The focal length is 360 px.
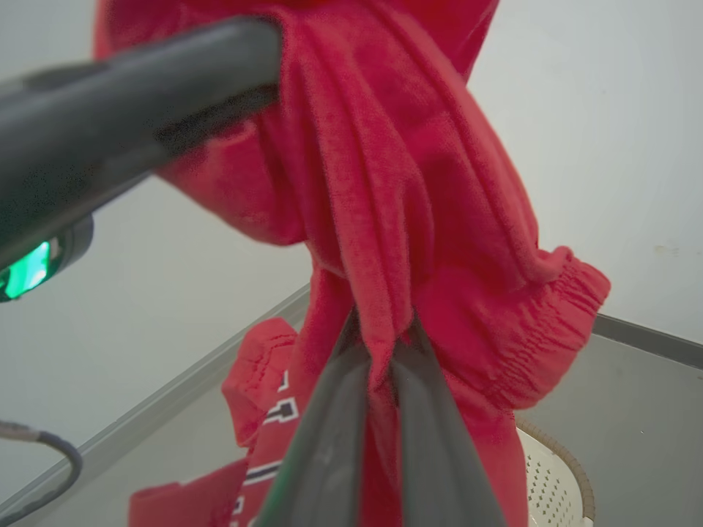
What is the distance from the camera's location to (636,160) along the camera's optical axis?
43.9 centimetres

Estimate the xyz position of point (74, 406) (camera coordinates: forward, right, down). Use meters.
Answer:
(0.607, -0.449, 0.233)

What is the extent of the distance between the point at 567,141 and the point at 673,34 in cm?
16.7

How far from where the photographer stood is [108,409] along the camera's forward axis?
0.643 metres

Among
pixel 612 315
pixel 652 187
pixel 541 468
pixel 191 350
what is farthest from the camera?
pixel 191 350

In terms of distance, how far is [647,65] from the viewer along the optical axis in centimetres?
38.5

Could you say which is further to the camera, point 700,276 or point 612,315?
point 612,315

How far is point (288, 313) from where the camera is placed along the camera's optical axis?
0.842 m

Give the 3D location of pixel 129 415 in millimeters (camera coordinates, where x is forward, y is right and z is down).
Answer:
(663, -394, 271)

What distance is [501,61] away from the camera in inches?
20.33

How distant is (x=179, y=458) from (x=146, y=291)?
28.3 cm

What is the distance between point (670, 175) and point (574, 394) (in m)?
0.364

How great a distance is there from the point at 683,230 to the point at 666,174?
8.5 cm

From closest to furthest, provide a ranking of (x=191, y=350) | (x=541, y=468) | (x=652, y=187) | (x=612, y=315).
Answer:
(x=541, y=468) < (x=652, y=187) < (x=612, y=315) < (x=191, y=350)

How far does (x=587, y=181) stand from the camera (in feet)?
1.643

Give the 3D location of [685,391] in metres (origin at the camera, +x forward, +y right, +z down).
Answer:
(0.479, 0.531, 0.202)

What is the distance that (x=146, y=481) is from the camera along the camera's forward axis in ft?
1.879

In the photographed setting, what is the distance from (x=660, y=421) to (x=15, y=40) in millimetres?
1005

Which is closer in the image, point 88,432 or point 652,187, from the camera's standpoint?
point 652,187

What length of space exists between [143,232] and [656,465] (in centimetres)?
84.7

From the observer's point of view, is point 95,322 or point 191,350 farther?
point 191,350

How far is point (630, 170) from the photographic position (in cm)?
45.0

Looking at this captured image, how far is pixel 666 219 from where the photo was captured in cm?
44.2
